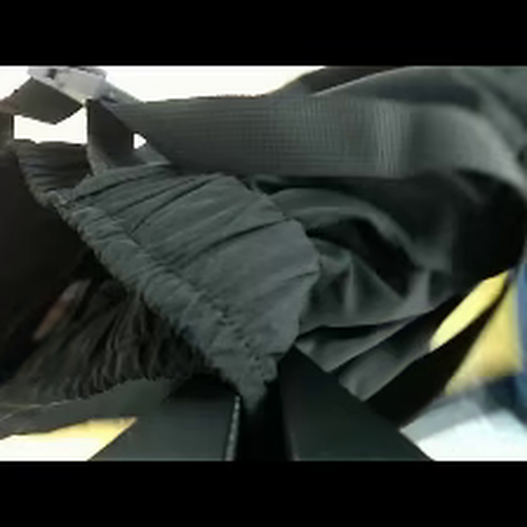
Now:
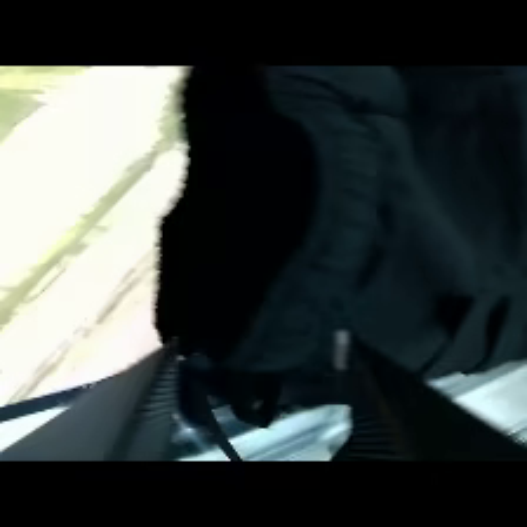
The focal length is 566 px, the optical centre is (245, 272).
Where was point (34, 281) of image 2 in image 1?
out of view
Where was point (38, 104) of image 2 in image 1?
out of view
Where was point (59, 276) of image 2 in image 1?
out of view
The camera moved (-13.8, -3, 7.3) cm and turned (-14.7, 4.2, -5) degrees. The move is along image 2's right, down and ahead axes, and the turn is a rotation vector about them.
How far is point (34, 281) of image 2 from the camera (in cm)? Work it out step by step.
Match in image 1: out of view, so can't triangulate
Estimated depth: about 25.8 cm
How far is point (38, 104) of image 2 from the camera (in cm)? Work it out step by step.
Match in image 1: out of view, so can't triangulate
Estimated depth: about 23.5 cm
